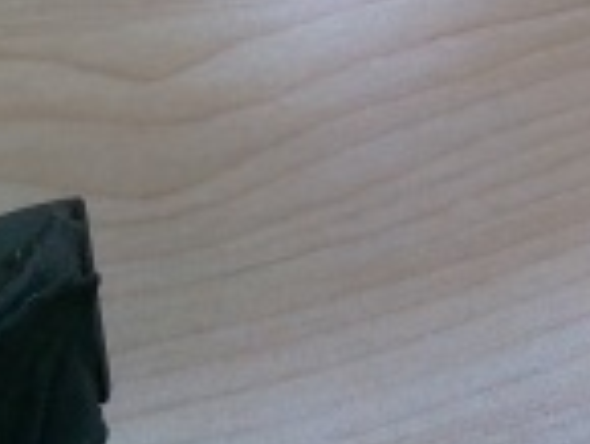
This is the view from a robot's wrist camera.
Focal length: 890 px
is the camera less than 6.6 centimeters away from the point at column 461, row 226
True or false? False.
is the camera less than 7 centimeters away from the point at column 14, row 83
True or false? False.
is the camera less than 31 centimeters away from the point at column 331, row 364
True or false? True.
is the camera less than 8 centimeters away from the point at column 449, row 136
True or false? False.
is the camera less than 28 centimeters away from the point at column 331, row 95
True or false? True.
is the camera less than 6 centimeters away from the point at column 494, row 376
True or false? False.
